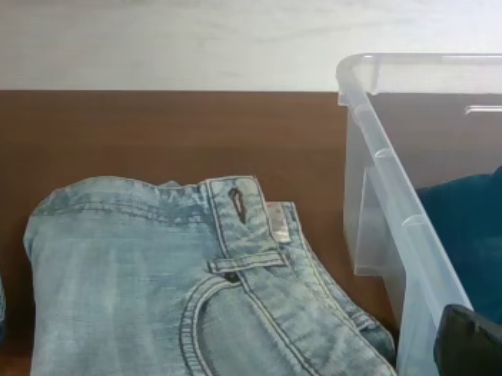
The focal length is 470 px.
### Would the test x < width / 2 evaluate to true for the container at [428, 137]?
no

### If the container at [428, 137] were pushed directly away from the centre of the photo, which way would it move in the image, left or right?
right

